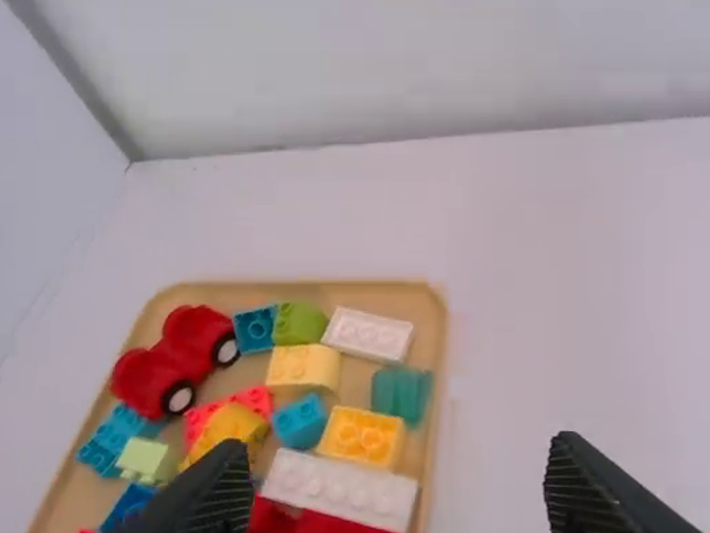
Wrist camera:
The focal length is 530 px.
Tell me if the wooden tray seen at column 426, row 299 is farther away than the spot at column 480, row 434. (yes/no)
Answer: yes
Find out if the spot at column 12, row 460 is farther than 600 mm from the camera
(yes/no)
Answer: no
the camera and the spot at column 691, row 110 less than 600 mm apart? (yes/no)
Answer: yes
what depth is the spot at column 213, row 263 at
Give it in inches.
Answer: 19.9 in
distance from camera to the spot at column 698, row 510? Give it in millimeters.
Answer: 271 mm
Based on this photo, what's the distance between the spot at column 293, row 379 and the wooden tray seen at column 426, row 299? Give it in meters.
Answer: 0.118 m
